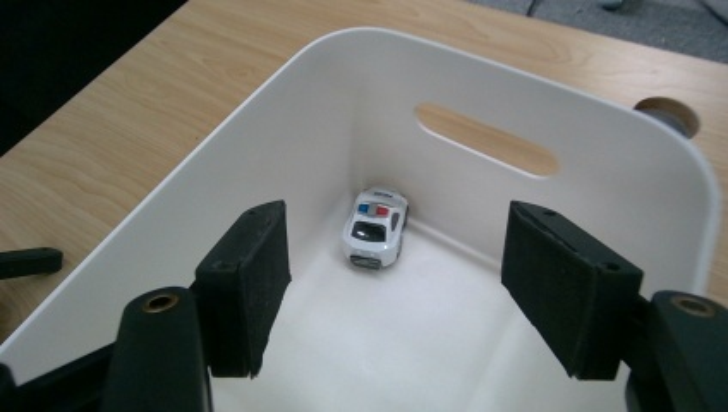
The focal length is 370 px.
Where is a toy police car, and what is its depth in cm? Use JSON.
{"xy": [378, 218], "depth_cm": 25.3}
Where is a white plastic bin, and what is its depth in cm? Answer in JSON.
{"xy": [406, 339], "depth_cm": 24.8}
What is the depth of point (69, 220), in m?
0.335
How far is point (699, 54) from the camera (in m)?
1.137
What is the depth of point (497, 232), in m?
0.249
